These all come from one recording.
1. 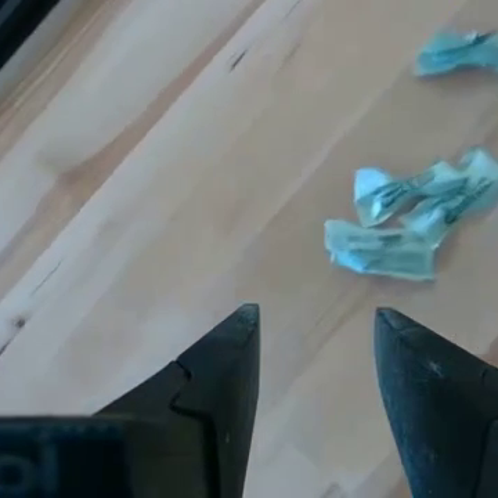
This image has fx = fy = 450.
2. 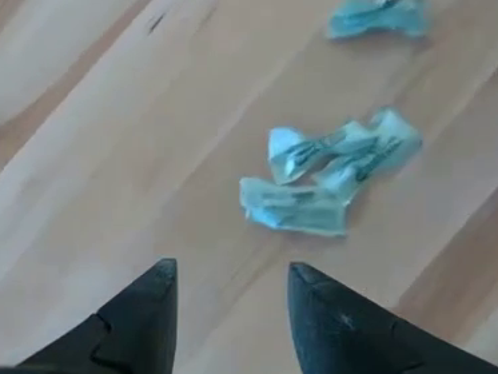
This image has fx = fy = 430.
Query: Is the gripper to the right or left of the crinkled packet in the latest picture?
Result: left
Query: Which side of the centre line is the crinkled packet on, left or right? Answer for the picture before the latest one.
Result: right
